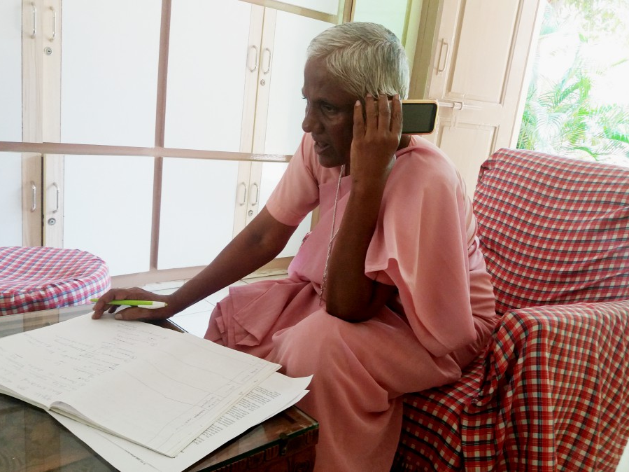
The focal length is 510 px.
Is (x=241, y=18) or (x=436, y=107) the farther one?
(x=241, y=18)

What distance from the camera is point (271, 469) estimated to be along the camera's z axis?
2.03 ft

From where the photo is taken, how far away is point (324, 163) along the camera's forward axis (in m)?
1.02

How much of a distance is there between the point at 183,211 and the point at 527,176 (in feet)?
5.49

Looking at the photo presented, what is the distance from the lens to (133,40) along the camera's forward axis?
2155 mm

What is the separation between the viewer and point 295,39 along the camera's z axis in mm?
2595

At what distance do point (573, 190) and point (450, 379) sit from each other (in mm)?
629

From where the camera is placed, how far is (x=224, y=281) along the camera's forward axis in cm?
115

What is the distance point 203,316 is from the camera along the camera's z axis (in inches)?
87.5

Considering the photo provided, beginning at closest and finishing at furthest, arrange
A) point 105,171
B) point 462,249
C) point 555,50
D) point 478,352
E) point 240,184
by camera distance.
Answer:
point 462,249 → point 478,352 → point 105,171 → point 240,184 → point 555,50

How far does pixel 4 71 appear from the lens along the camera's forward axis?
6.22 feet

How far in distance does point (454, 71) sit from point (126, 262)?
6.30ft

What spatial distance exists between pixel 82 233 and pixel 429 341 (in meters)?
1.83

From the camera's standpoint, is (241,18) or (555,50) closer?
(241,18)

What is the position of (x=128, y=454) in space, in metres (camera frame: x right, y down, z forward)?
(-0.20, 0.23, 0.54)

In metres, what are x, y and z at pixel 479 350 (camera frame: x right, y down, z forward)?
(0.35, 0.25, 1.09)

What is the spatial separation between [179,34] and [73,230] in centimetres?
98

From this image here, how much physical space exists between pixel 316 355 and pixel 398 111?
44 centimetres

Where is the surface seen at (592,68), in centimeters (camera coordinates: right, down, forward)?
(267, -160, 484)

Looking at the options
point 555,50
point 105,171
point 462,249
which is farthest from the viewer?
point 555,50

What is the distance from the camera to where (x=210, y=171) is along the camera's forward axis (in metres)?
2.53

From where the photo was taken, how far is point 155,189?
2.44 m

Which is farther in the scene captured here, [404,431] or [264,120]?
[264,120]
